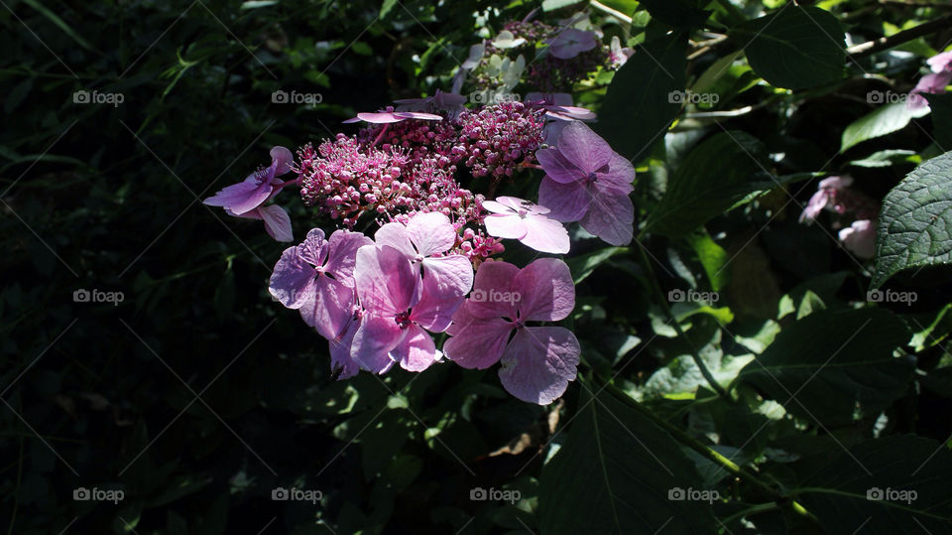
The estimated depth of the pale purple floret at (509, 315) from the camera is 22.1 centimeters.
A straight line from the green leaf at (835, 365) to the pale purple floret at (509, 315) would be 18.0 centimeters long.
For the green leaf at (835, 365) versus the flower cluster at (452, 217), the deeper object is the green leaf.
Depth-wise, point (177, 361) exceeds point (790, 52) by 16.2 centimeters.
The image puts the pink hydrangea petal at (539, 363) at a depth of 22.0 centimeters.
The image puts point (339, 262) at a depth of 22.7 centimeters.
Measured from the camera, point (612, 176) is 23.9 centimeters away.
